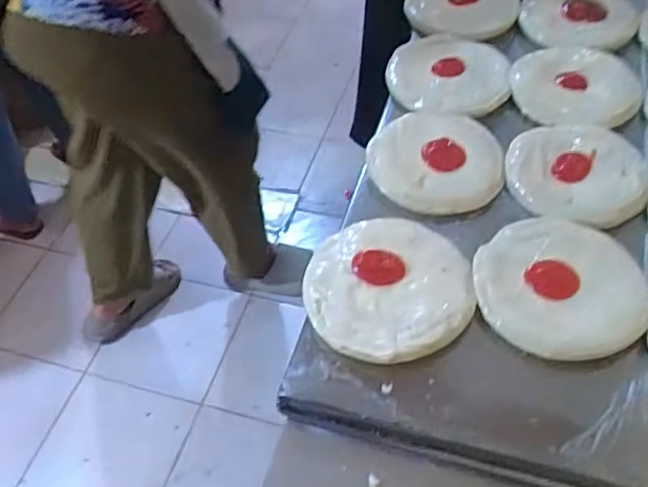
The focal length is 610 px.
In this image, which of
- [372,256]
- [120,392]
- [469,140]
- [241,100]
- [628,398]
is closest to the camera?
[628,398]

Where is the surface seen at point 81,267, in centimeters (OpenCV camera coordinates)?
(-64.2, 6.2, 162.2)

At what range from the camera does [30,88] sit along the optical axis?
1578mm

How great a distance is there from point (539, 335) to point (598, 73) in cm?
40.1

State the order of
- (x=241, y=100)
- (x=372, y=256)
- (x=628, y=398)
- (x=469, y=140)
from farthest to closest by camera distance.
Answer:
(x=241, y=100) > (x=469, y=140) > (x=372, y=256) > (x=628, y=398)

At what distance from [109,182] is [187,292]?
1.303 ft

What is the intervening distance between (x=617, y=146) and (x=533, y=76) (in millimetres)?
148

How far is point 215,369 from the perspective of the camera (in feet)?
4.671

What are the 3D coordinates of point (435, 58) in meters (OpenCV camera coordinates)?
(0.144, -0.238, 0.789)

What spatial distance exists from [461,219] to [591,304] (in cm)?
15.4

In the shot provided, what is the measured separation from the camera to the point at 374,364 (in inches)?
20.48

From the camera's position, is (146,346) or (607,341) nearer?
(607,341)

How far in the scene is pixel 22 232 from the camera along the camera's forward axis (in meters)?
1.740

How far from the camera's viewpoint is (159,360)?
4.710 feet

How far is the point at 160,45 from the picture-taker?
83.1 centimetres

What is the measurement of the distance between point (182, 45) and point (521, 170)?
0.494m

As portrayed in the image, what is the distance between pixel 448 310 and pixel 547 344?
0.287 feet

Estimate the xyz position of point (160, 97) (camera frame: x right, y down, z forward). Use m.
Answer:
(-0.243, -0.218, 0.915)

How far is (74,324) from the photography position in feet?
4.879

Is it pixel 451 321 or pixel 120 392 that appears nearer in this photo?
pixel 451 321

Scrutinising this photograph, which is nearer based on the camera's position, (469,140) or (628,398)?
(628,398)

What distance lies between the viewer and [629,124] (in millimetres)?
726

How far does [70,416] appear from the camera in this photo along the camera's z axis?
1.360 meters
